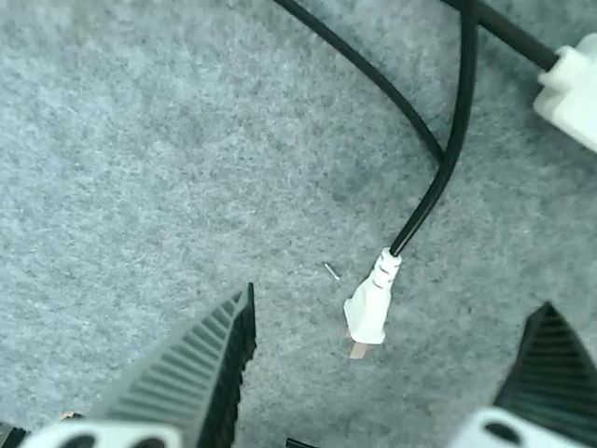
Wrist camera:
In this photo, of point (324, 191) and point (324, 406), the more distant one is point (324, 406).
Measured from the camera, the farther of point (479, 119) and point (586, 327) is point (586, 327).
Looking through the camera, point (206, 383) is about 82 mm away.
